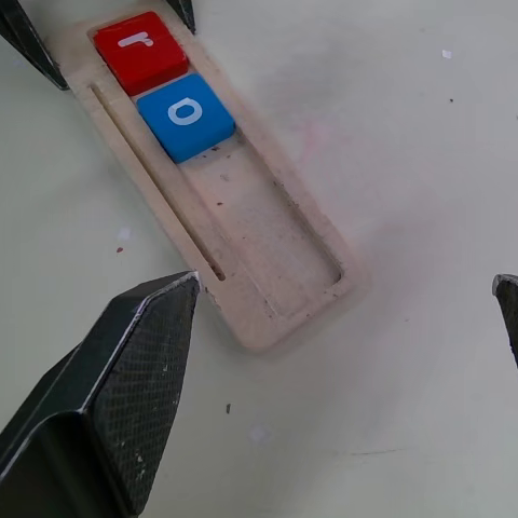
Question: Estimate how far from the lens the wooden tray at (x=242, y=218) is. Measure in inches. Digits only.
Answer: 7.1

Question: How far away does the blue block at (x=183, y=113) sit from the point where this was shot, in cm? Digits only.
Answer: 18.5

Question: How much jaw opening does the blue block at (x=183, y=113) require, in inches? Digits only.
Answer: 1.3

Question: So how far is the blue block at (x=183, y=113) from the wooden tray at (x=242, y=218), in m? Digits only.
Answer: 0.053

